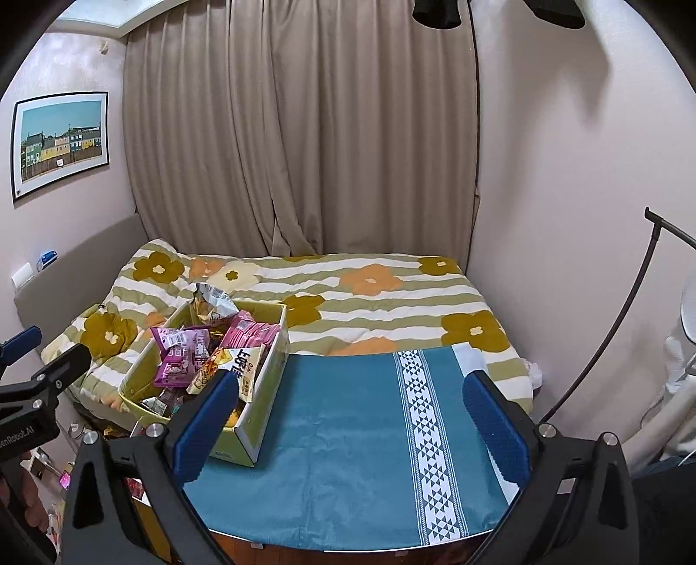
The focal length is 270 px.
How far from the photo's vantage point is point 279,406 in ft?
1.51

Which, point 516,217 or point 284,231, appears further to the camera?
point 284,231

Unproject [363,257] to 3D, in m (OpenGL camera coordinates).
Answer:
(0.077, 0.212, -1.440)

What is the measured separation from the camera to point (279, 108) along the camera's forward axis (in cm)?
116.6

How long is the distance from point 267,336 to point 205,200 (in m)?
1.40

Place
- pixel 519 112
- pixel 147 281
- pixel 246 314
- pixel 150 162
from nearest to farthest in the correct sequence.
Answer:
pixel 246 314 → pixel 519 112 → pixel 147 281 → pixel 150 162

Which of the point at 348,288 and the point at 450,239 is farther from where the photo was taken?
the point at 450,239

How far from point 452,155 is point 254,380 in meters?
1.55

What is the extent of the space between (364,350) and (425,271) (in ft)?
2.13

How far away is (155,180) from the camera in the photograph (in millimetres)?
1274

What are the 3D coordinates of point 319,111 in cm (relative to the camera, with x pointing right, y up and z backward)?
(-16.1, 103.2, -122.7)

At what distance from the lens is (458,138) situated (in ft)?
4.18

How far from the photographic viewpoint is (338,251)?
1.62 m

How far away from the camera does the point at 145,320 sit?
911mm

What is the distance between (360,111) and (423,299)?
1.06 meters

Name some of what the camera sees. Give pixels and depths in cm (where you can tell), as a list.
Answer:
- box (244, 439): 31.9 cm
- black lamp stand (614, 327)
- bare teal cloth (348, 435): 41.2 cm

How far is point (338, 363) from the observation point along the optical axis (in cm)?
56.8

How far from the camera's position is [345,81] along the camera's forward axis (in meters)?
1.12
